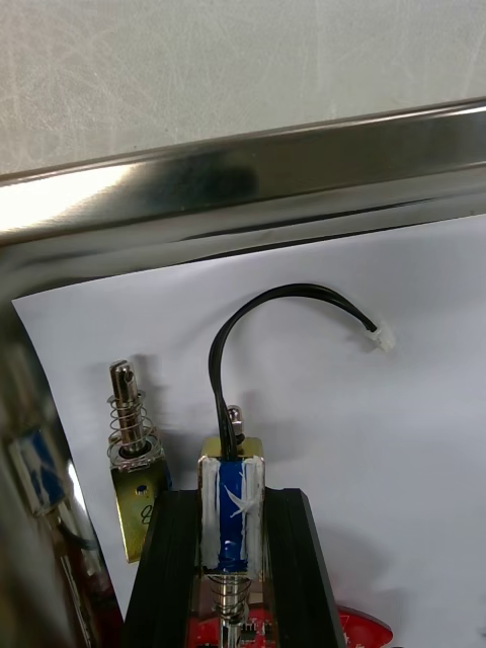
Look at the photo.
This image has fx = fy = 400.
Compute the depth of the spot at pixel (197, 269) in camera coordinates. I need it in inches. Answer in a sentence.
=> Relative to the camera, the spot at pixel (197, 269) sits at a depth of 4.0 inches.
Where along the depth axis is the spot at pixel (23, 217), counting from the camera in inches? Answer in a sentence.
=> The spot at pixel (23, 217) lies at roughly 3.6 inches from the camera.
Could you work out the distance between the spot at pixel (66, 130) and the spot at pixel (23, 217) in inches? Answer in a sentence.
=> The spot at pixel (66, 130) and the spot at pixel (23, 217) sit about 0.9 inches from each other.
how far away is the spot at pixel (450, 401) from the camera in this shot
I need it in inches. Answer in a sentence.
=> The camera's distance to the spot at pixel (450, 401) comes out to 4.6 inches.
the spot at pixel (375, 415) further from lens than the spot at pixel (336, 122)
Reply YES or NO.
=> YES
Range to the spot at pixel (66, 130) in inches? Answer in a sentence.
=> The scene depth at the spot at pixel (66, 130) is 3.6 inches.
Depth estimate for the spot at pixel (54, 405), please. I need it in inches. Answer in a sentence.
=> The camera is separated from the spot at pixel (54, 405) by 4.2 inches.
